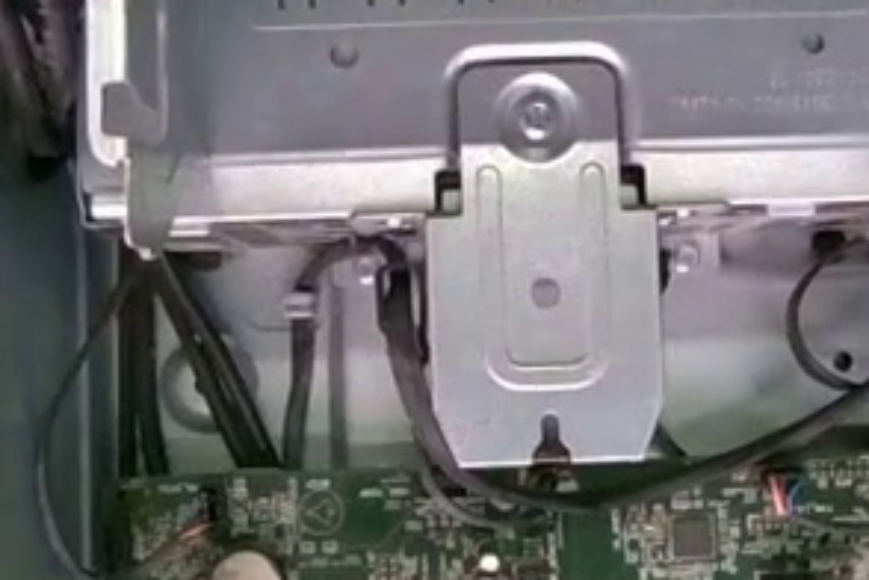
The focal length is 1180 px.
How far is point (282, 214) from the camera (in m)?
0.25
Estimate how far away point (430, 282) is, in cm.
24.7
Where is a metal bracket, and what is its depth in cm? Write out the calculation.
Position in the image: (542, 264)
Edges: (537, 64), (547, 454)
Size in pixels = √((547 - 537)² + (454 - 64)²) = 390 px
Actual size ≈ 8.2 cm
Distance from the camera = focal length × actual size / size in pixels = 1180 × 8.2 / 390 = 24.8 cm
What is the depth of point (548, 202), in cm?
24.7
